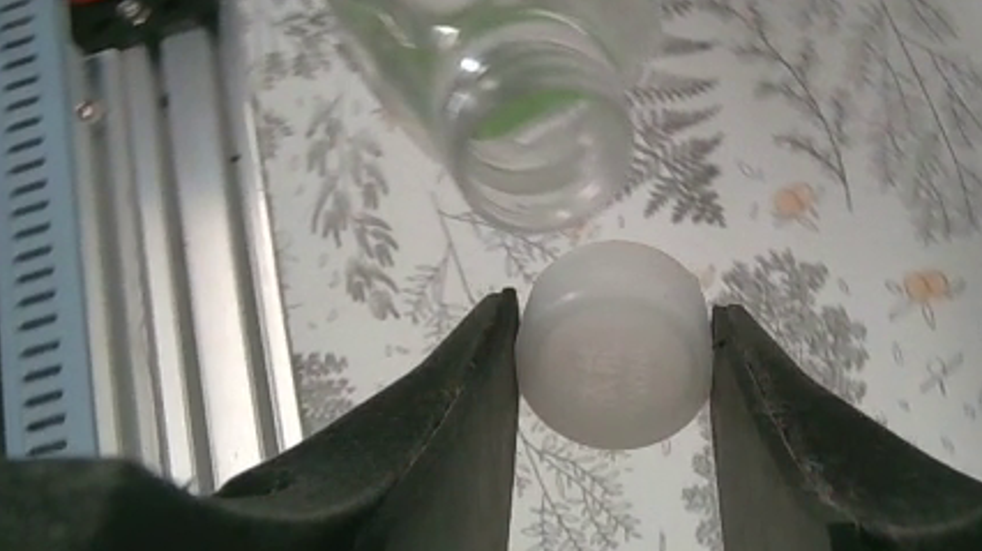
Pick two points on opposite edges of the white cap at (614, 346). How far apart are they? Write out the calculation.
True size ≈ 3.4 cm
Endpoints: (614, 240), (614, 450)
Size in the image = 450 - 240 = 210 px
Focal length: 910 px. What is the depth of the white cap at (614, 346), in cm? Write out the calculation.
Distance = focal length × true size / size in the image = 910 × 3.4 / 210 = 14.7 cm
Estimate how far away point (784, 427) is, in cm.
9.2
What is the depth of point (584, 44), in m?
0.15
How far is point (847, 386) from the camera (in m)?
0.35
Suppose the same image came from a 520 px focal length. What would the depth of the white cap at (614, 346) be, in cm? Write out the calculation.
Distance = focal length × true size / size in the image = 520 × 3.4 / 210 = 8.4 cm
